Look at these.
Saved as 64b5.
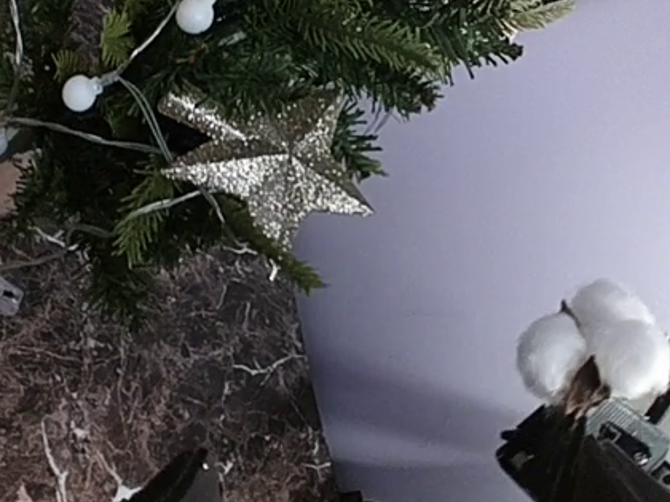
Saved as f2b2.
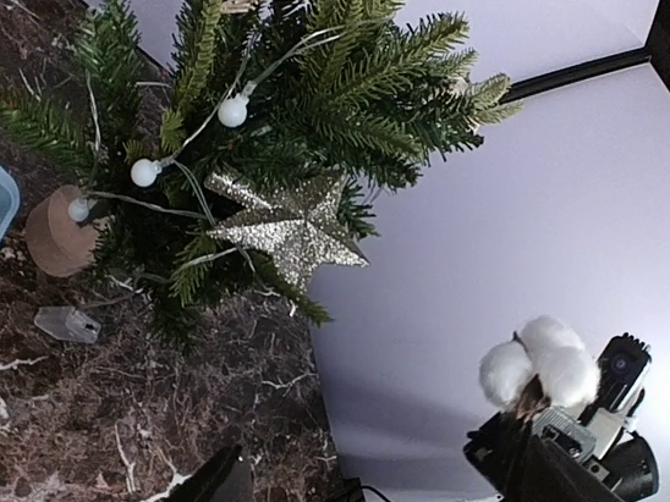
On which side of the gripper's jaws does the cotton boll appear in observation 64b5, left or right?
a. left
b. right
b.
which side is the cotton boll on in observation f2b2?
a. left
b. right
b.
